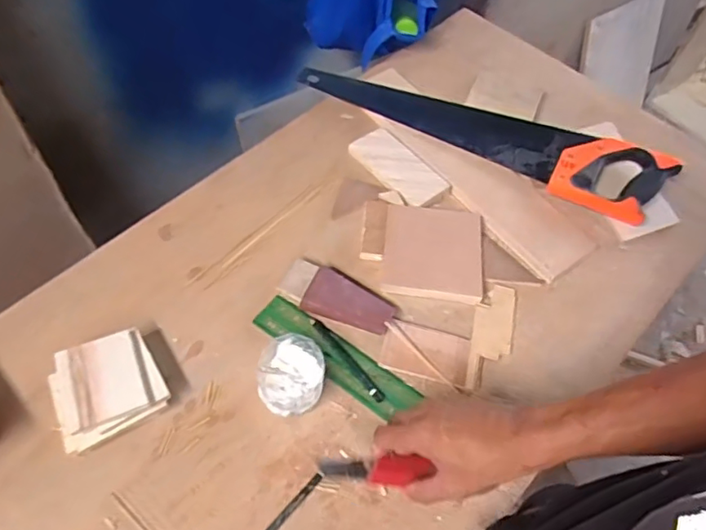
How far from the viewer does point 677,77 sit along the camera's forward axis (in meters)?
2.016

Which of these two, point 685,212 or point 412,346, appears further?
point 685,212

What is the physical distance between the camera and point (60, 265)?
0.894 m

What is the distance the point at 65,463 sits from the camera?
1.786 feet

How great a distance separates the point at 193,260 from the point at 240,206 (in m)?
0.099

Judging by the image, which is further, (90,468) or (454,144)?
(454,144)

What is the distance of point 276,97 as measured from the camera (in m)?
1.118

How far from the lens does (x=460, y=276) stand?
0.678m

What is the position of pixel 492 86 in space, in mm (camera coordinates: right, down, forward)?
(209, -268, 852)

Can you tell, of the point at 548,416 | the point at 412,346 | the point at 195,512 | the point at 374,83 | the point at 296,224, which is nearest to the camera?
the point at 548,416

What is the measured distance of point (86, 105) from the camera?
90.0 centimetres

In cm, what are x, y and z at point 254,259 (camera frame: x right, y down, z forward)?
(-12.0, -0.7, 68.8)

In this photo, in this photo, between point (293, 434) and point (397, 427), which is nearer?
point (397, 427)

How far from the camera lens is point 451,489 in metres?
0.478

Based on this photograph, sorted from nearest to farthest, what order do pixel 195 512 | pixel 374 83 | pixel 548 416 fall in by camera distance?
pixel 548 416 → pixel 195 512 → pixel 374 83

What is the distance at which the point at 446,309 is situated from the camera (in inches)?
26.05

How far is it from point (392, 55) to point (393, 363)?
0.503 meters

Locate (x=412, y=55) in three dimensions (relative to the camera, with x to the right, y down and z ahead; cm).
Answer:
(9.3, -32.8, 88.7)

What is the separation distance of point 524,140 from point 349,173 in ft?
0.791

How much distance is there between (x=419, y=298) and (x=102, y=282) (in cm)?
36.6

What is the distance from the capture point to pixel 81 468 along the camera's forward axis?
543 millimetres

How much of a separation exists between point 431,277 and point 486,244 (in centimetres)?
9.0

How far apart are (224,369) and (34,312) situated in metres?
0.222
